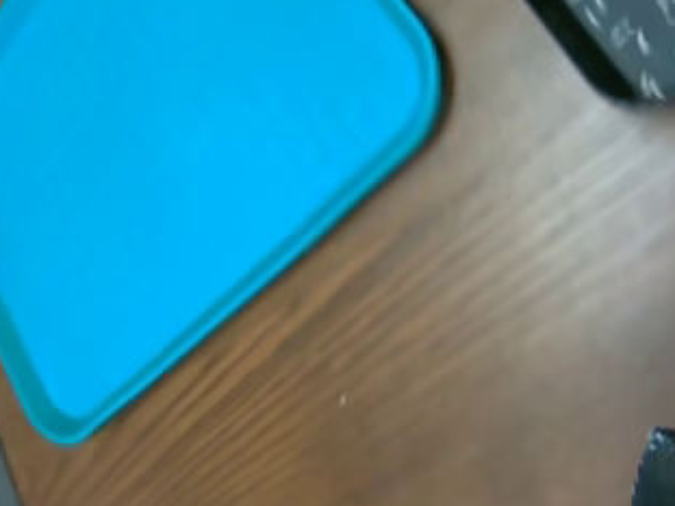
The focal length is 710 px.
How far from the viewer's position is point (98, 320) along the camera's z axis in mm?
504

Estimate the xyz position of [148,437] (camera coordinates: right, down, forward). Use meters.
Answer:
(-0.131, 0.127, 0.489)

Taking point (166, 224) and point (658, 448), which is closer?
point (658, 448)

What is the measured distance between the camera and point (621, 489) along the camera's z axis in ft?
1.104

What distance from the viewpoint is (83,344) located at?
0.514 metres

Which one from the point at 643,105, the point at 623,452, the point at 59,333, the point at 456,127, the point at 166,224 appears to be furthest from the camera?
the point at 59,333

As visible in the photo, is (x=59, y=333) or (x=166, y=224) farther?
(x=59, y=333)

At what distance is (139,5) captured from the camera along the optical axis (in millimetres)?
458

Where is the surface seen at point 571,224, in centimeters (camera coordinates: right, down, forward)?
(10.9, -1.4, 33.6)

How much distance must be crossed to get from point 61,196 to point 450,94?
307mm

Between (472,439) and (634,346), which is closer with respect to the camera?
(634,346)

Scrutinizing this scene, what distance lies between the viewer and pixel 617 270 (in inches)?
12.92

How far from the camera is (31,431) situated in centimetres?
55.6

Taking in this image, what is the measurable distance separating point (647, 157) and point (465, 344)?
0.125 m

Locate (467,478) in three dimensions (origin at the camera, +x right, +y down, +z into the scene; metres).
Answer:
(0.066, 0.115, 0.373)

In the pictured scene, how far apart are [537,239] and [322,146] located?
129 millimetres

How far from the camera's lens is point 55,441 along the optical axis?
1.700ft

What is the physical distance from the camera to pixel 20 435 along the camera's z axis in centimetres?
56.2

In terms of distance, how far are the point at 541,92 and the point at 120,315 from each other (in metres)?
0.318

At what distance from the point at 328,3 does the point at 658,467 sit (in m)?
0.341

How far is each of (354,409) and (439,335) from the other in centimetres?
6.9

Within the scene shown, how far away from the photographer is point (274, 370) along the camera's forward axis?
430mm

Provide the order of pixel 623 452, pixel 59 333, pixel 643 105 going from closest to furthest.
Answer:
1. pixel 643 105
2. pixel 623 452
3. pixel 59 333
